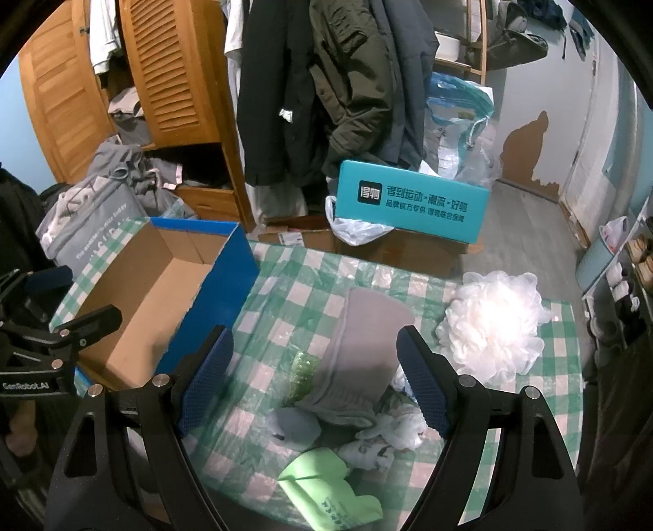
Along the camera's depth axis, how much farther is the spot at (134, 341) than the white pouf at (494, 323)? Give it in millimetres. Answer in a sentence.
It's 114 millimeters farther away.
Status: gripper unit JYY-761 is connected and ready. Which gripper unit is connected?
The connected gripper unit is JYY-761.
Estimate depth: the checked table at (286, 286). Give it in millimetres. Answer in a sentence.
The depth is 384 millimeters.
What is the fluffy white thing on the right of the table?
It looks like a ruffled mesh bath pouf.
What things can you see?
I can see an open cardboard box, a teal box, rolled socks, a folded grey cloth, hanging jackets, a wooden wardrobe and shoes on a rack.
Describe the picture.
Two black grippers reach over a table with a green and white checked cover, holding clothing items and an open box, in a cluttered room with hanging jackets and a wooden wardrobe.
